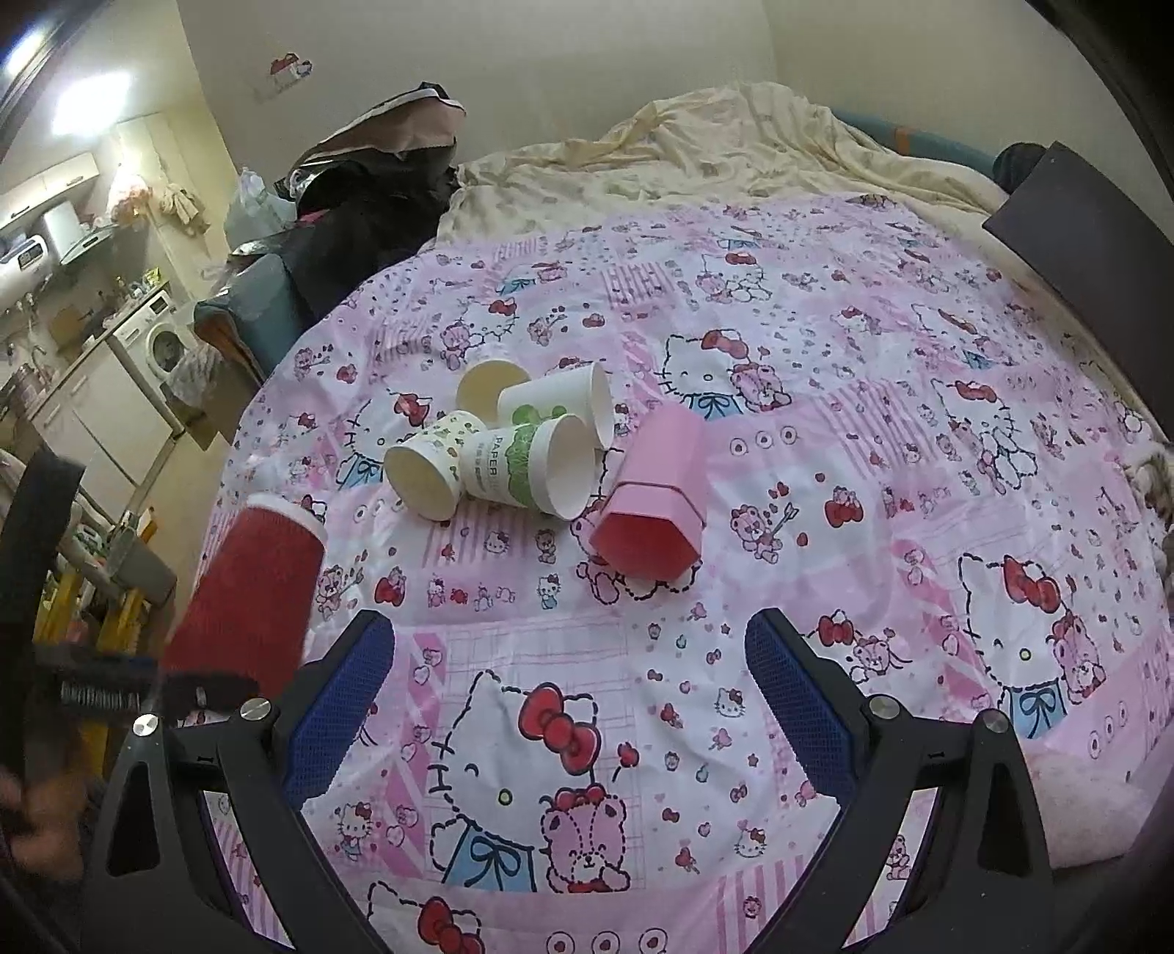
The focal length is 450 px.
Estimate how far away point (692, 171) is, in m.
0.958
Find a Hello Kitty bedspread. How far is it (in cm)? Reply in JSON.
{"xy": [569, 766], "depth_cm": 20.7}
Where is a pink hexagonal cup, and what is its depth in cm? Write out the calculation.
Pixel: (650, 528)
Edges: (618, 476), (705, 512)
Size in the image = √((705 - 618)² + (512 - 476)²) = 94 px
True size ≈ 5.7 cm
Depth = focal length × true size / size in the image = 450 × 5.7 / 94 = 27.3 cm
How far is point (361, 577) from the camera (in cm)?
32.8
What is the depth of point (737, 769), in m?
0.186
